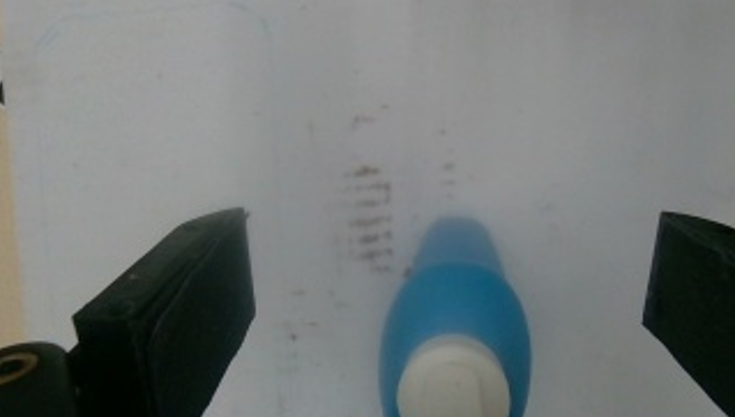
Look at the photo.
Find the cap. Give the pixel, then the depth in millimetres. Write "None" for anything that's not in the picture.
column 452, row 392, 136 mm
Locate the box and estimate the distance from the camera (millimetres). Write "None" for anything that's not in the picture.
None
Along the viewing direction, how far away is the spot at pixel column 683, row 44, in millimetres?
around 293 mm
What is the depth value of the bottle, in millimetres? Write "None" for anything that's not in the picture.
around 158 mm
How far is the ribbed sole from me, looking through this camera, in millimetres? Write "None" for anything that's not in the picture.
None
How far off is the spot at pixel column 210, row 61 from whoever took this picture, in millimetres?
around 349 mm
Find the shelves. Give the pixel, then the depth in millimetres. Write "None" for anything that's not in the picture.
None
